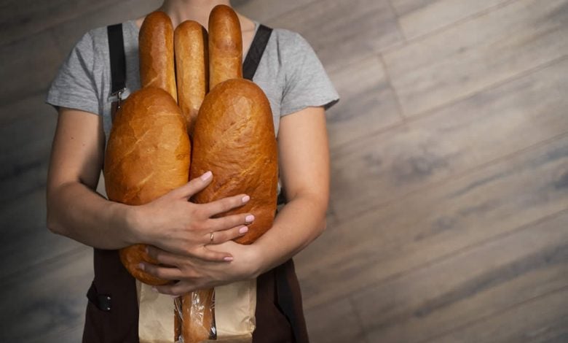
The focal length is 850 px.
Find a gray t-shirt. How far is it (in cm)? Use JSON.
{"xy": [273, 75], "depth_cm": 142.3}
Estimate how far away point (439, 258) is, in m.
2.01
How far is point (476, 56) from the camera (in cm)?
199.4
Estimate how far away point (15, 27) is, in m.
2.02
